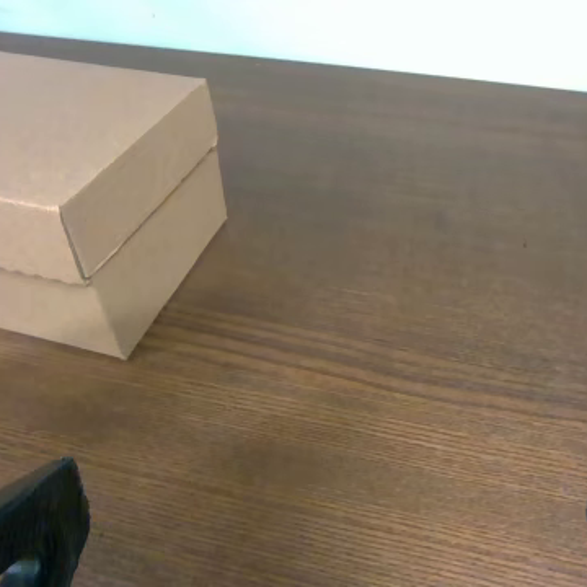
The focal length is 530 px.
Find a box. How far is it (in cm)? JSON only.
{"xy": [26, 194], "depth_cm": 21.9}
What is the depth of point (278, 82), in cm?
54.5
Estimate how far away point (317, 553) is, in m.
0.217
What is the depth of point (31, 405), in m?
0.263
